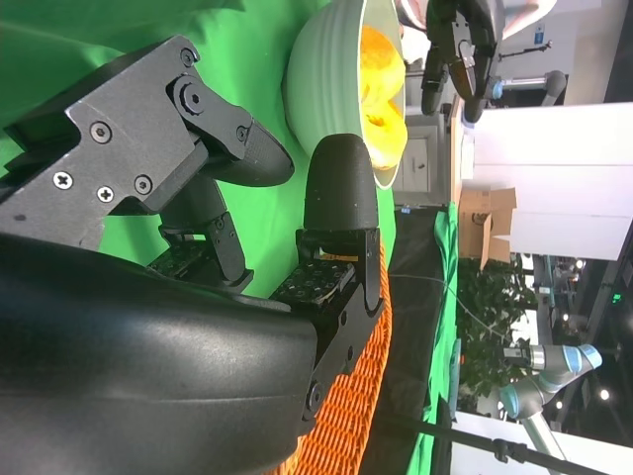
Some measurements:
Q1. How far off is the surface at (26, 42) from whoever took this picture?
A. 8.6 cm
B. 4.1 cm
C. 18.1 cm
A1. C. 18.1 cm

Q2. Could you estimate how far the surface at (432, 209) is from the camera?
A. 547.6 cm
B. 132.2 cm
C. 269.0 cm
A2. B. 132.2 cm

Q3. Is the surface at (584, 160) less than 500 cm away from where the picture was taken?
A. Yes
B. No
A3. A. Yes

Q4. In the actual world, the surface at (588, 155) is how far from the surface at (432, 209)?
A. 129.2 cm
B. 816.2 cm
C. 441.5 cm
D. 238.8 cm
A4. A. 129.2 cm

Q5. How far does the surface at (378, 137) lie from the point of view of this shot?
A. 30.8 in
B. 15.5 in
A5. B. 15.5 in

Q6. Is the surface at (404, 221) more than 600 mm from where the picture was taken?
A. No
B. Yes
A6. B. Yes

